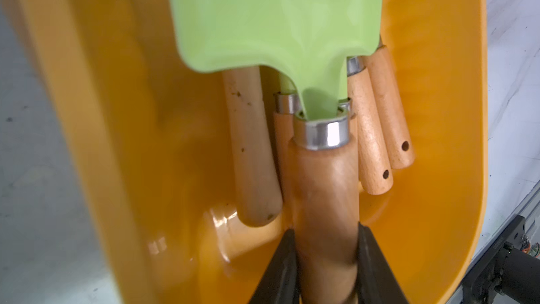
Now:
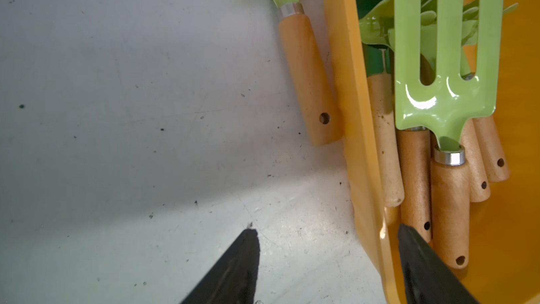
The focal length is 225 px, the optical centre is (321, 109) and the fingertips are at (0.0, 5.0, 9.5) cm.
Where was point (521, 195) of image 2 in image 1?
[425, 183]
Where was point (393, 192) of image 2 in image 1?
[261, 206]
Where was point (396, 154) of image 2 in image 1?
[268, 153]
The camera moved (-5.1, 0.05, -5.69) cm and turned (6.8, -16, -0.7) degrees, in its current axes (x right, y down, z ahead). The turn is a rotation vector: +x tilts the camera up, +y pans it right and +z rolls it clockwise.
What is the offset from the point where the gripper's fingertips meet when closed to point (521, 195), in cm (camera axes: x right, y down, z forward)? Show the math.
In image 1: (425, 183)
Lens distortion: small
Without the rotation = (425, 183) rotated by (-6.8, 16, 0.7) degrees = (523, 235)
Parallax in y = 235 - 195 = 40 px
Pixels from centre = 235 - 109 = 126 px
Depth = (focal length × move down - pixels from centre × move ahead) / parallax = (225 × 0.05 - 126 × (-5.69)) / 40 = (11.25 - (-716.94)) / 40 = 728.19 / 40 = 18.2 cm
Right of the camera ≈ 16.1 cm
Down from the camera ≈ 6.5 cm
Offset = (right, down, depth) - fingertips = (16.1, 6.5, 18.2) - (0.0, 5.0, 9.5) = (16.1, 1.5, 8.7) cm
Would the fingertips close on that exact spot? no
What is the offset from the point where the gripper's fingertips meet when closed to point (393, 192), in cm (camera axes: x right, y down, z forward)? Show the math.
In image 1: (261, 206)
Lens distortion: small
Without the rotation = (261, 206) rotated by (-6.8, 16, 0.7) degrees = (322, 235)
Parallax in x = 322 - 393 = -71 px
Pixels from centre = 322 - 321 = 1 px
Depth = (focal length × move right - pixels from centre × move ahead) / parallax = (225 × (-5.1) - 1 × (-5.69)) / (-71) = (-1147.5 - (-5.69)) / (-71) = -1141.81 / (-71) = 16.1 cm
Right of the camera ≈ 5.1 cm
Down from the camera ≈ 5.6 cm
Offset = (right, down, depth) - fingertips = (5.1, 5.6, 16.1) - (0.0, 5.0, 9.5) = (5.1, 0.6, 6.6) cm
Would the fingertips close on that exact spot? no
